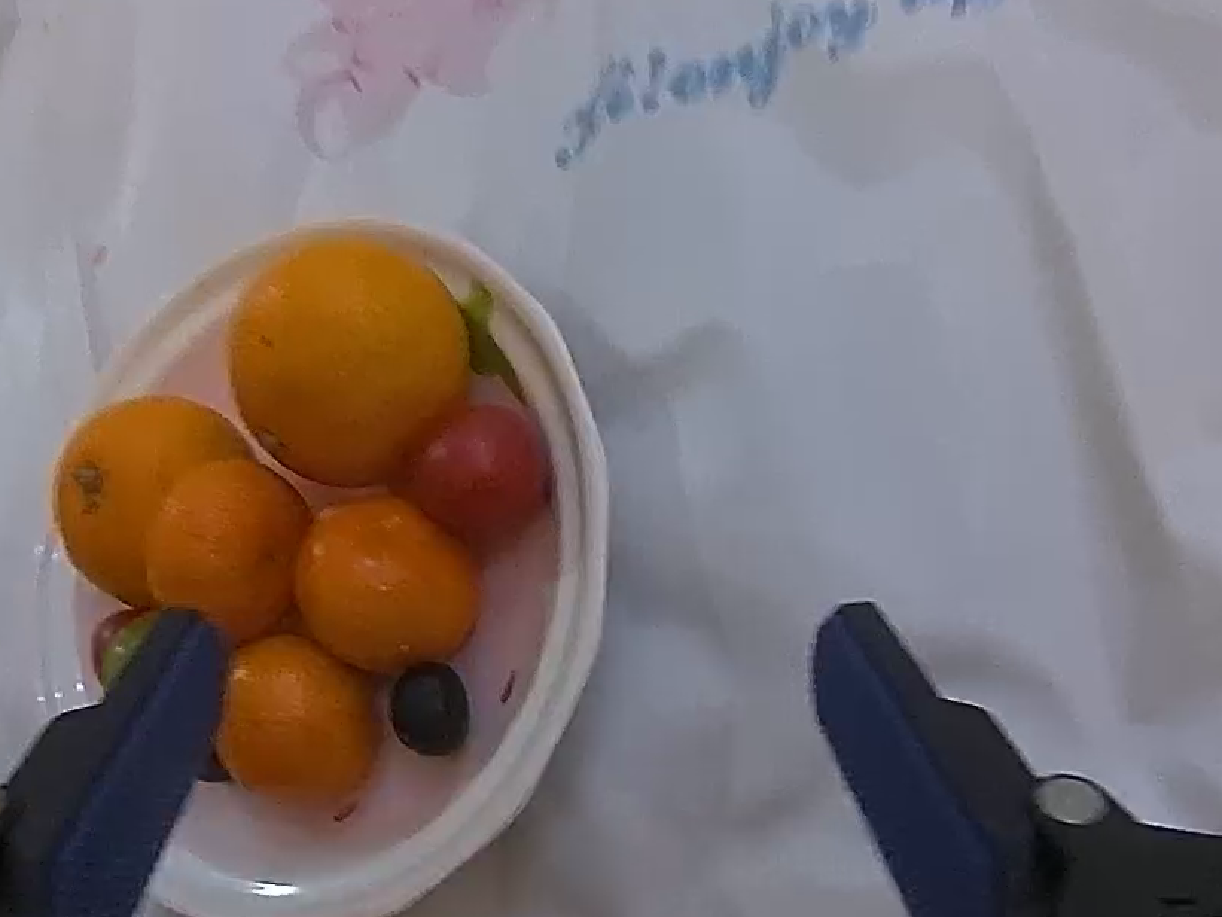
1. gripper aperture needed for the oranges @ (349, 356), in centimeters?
5.8 centimeters.
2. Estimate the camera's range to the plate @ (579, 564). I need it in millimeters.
191 millimeters.
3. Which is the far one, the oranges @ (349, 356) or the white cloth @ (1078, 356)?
The oranges.
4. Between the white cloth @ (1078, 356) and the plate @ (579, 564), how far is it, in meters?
0.113 meters.
